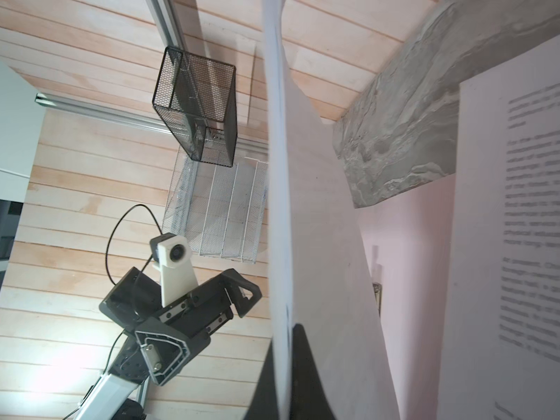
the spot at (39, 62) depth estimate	24.9 inches
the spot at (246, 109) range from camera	27.2 inches
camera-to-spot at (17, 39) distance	22.1 inches
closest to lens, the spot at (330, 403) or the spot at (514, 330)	the spot at (330, 403)
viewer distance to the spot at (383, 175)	13.3 inches
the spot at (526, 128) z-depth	6.5 inches
